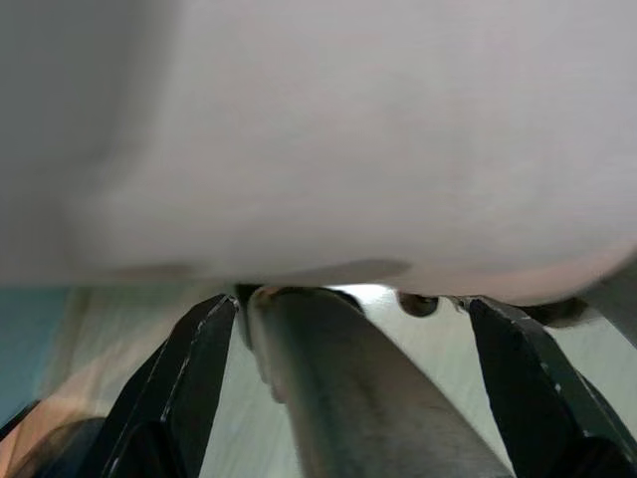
Point (459, 120) to point (124, 238), how far in centimetres? Round it.
8 centimetres or so.
Please tell me the depth of point (332, 205) as seen from the camera. Give it in centimetres. Round it.
Depth: 11 centimetres.
What's the depth to point (124, 238) in centimetres? Round it.
It's about 10 centimetres away.
What's the straight distance from point (290, 188) over to point (313, 230) in centimetres? Round it.
2 centimetres
Point (313, 230) closer than 5 centimetres to the lens? Answer yes or no.
No
Verify: point (459, 120) has smaller depth from the camera than point (298, 252). Answer yes or no.
Yes
From where this photo was taken, how far away is point (376, 206) in centimetres? Round it.
About 11 centimetres.
What's the z-distance of point (290, 188) from the camera in centimetres? Round it.
Estimated at 10 centimetres.
